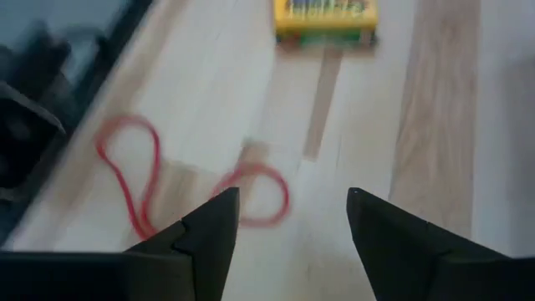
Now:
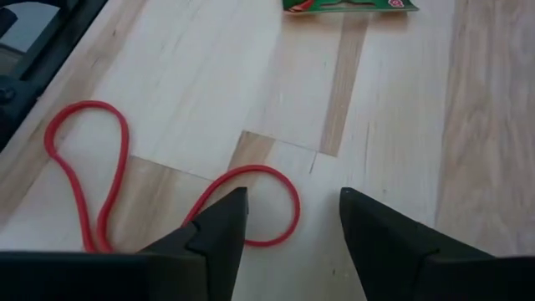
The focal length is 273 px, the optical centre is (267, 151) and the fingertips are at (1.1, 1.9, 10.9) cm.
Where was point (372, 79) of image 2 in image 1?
[345, 97]
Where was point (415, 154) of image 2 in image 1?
[375, 157]
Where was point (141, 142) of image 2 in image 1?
[169, 147]
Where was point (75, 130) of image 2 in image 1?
[119, 140]
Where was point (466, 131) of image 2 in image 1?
[414, 138]
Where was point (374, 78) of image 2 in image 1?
[346, 97]
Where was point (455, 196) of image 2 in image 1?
[402, 188]
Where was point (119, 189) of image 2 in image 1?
[155, 185]
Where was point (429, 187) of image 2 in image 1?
[384, 182]
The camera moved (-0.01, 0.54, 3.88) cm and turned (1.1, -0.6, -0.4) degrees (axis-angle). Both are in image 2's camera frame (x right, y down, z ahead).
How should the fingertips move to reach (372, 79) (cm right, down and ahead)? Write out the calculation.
In image 1: (345, 97)
Lens distortion: small
With the camera's turn undone = (345, 97) rotated by (-1.1, 0.6, 0.4) degrees = (348, 103)
Disparity in x = 348 - 372 = -24 px
Pixels from centre = 348 - 267 = 81 px
Depth = (focal length * move right - pixels from centre * move ahead) / disparity = (273 * (-0.01) - 81 * 3.88) / (-24) = (-2.73 - 314.28) / (-24) = -317.01 / (-24) = 13.2 cm
Right of the camera = (x - centre x) * depth / focal length = (372 - 267) * 13.2 / 273 = 5.1 cm
Down from the camera = (y - centre y) * depth / focal length = (79 - 151) * 13.2 / 273 = -3.5 cm
From the fingertips = (right, down, depth) - fingertips = (5.1, -3.5, 13.2) - (1.1, 1.9, 10.9) = (4.0, -5.4, 2.3) cm
Between the fingers? no
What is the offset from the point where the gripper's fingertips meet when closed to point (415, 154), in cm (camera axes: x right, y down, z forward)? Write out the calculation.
In image 1: (375, 157)
Lens distortion: small
With the camera's turn undone = (375, 157) rotated by (-1.1, 0.6, 0.4) degrees = (378, 163)
Disparity in x = 378 - 415 = -37 px
Pixels from centre = 378 - 267 = 111 px
Depth = (focal length * move right - pixels from centre * move ahead) / disparity = (273 * (-0.01) - 111 * 3.88) / (-37) = (-2.73 - 430.68) / (-37) = -433.41 / (-37) = 11.7 cm
Right of the camera = (x - centre x) * depth / focal length = (415 - 267) * 11.7 / 273 = 6.3 cm
Down from the camera = (y - centre y) * depth / focal length = (154 - 151) * 11.7 / 273 = 0.1 cm
From the fingertips = (right, down, depth) - fingertips = (6.3, 0.1, 11.7) - (1.1, 1.9, 10.9) = (5.2, -1.8, 0.8) cm
Between the fingers? no
